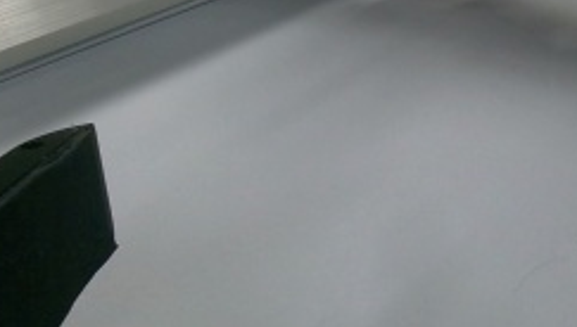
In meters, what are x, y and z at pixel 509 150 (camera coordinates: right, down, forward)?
(0.091, -0.005, 0.207)

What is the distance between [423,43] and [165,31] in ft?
0.440

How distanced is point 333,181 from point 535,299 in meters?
0.080

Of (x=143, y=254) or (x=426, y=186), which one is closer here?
(x=143, y=254)

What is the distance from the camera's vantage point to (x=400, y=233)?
0.584 ft

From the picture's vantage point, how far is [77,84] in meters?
0.237

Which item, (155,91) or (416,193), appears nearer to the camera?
(416,193)

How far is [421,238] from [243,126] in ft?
0.285

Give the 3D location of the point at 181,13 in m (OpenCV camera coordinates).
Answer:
(-0.057, -0.082, 0.281)

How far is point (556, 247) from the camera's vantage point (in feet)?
0.568

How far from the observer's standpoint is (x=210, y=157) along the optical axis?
204 millimetres

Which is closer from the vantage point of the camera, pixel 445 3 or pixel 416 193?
pixel 416 193

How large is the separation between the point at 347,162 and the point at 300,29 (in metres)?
0.100

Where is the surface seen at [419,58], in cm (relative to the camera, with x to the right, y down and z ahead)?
(6.6, -5.3, 25.5)

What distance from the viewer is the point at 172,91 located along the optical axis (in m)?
0.234

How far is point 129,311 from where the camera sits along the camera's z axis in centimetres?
15.8

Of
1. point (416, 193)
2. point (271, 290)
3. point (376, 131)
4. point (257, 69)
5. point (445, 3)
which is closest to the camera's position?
point (271, 290)

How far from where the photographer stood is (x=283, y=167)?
0.201 metres

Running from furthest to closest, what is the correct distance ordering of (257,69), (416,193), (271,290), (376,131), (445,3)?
(445,3), (257,69), (376,131), (416,193), (271,290)

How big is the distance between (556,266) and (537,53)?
134 mm

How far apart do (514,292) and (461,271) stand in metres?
0.017

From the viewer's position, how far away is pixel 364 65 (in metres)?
0.250

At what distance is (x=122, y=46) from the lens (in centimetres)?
25.9
